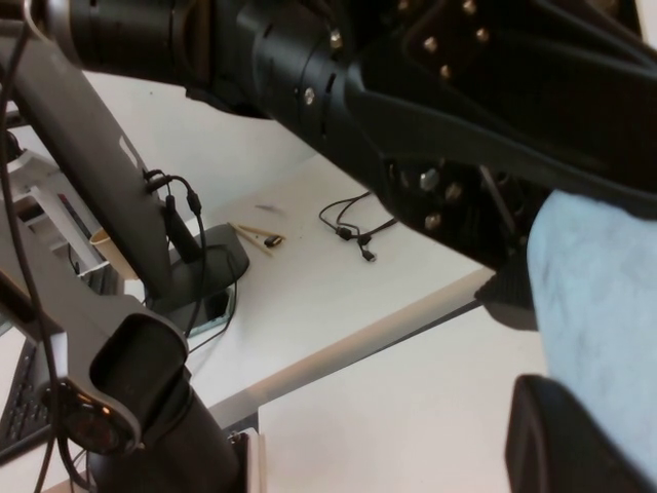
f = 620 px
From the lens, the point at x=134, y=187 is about seven hundred ninety-four millimetres away.
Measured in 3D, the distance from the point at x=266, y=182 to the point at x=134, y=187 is five hundred three millimetres.
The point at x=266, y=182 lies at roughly one thousand two hundred seventy-eight millimetres from the camera.
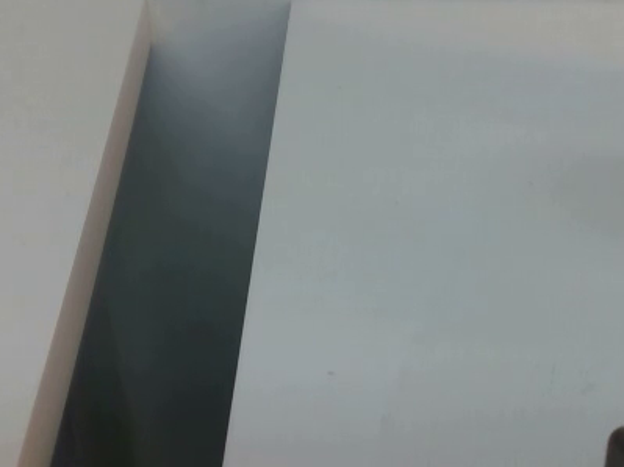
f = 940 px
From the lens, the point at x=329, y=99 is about four hundred ninety-eight millimetres away.
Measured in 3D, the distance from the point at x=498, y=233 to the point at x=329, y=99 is one hundred thirty-six millimetres.
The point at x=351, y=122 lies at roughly four hundred eighty millimetres from the camera.
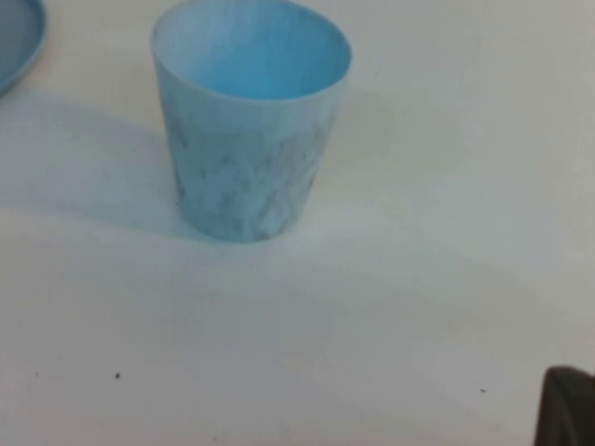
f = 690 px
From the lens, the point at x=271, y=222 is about three hundred nineteen millimetres away.
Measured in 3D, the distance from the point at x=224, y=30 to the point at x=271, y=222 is eighty-seven millimetres.
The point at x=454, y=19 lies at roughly four hundred ninety-six millimetres from the camera.
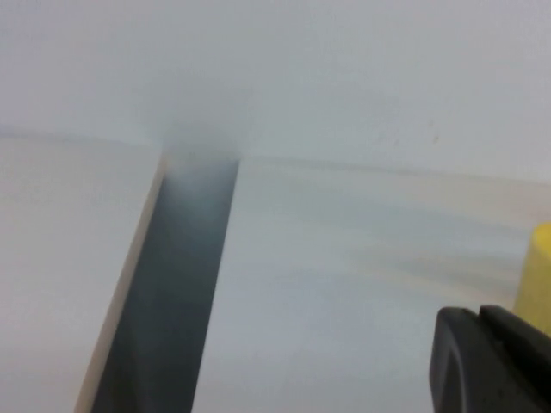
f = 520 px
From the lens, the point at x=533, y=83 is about five hundred sixty-eight millimetres away.
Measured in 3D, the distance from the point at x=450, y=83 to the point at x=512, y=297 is two hundred forty-eight millimetres.
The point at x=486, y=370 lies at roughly eighty-three millimetres from the camera.
